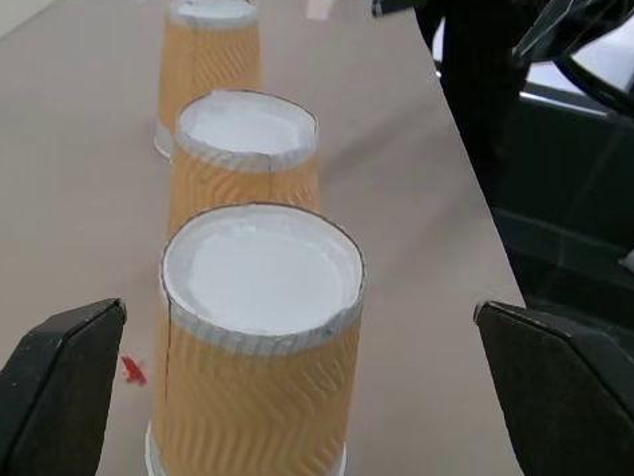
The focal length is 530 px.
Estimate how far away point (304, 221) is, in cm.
14.5
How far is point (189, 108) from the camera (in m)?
0.19
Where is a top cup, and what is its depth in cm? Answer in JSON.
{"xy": [212, 48], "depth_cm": 29.0}
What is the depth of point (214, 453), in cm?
14.2
